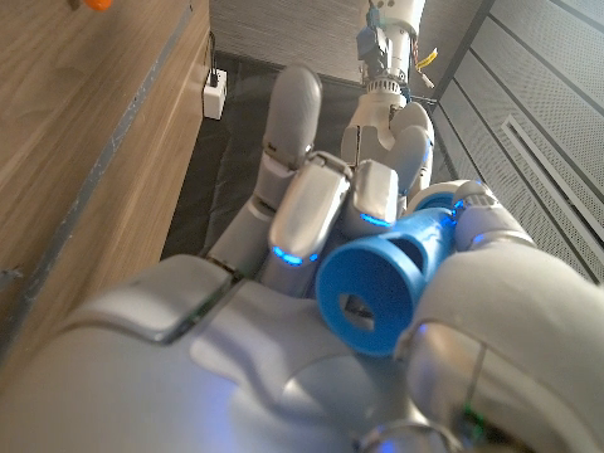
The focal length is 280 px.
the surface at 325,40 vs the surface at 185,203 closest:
surface at 185,203
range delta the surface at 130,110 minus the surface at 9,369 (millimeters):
169
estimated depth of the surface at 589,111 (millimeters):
918
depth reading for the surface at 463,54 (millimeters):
1493
